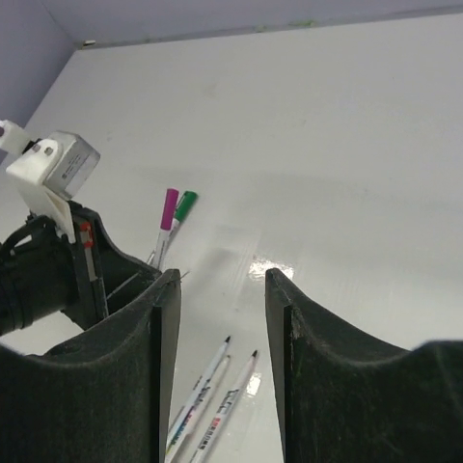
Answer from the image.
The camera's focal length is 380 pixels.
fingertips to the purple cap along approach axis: 23.3cm
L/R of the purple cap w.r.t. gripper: Left
